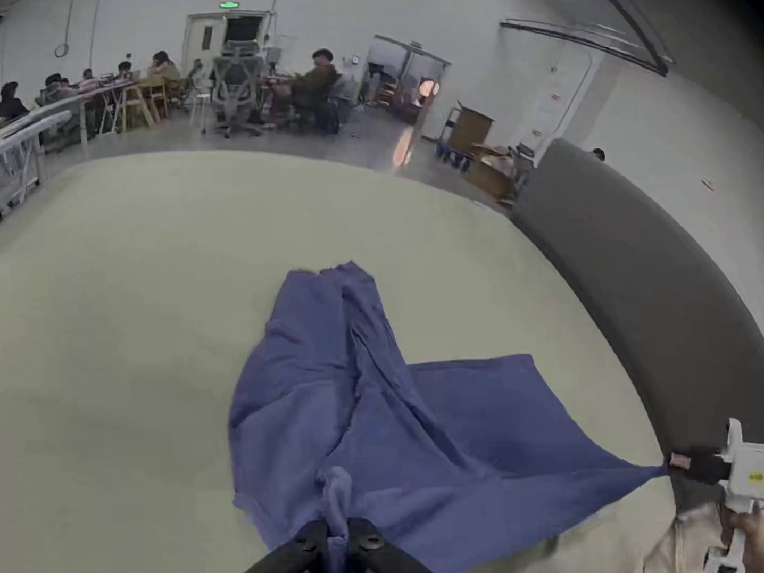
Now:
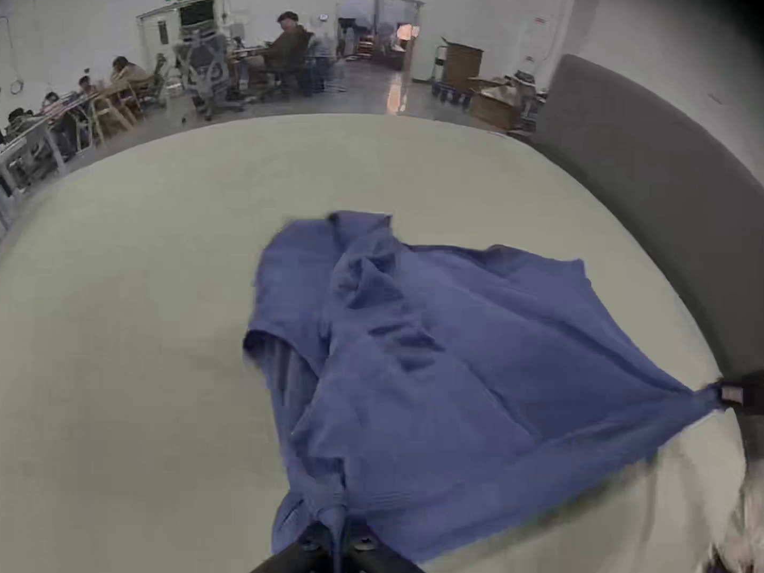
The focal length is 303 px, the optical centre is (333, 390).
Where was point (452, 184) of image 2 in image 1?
[423, 244]
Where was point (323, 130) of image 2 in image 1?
[329, 176]
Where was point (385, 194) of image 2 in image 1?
[365, 243]
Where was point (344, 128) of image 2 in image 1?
[347, 178]
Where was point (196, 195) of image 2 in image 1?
[215, 211]
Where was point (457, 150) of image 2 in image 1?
[439, 214]
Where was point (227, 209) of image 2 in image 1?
[239, 230]
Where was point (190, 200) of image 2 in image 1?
[210, 214]
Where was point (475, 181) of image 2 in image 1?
[444, 244]
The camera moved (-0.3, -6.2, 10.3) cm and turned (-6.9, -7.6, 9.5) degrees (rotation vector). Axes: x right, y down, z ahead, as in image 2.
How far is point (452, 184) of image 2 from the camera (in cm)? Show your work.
In image 1: (423, 244)
Lens distortion: too large to triangulate
Depth by eye ≈ 50.3 cm
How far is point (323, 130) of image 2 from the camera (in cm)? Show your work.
In image 1: (329, 176)
Lens distortion: too large to triangulate
Depth by eye ≈ 63.1 cm
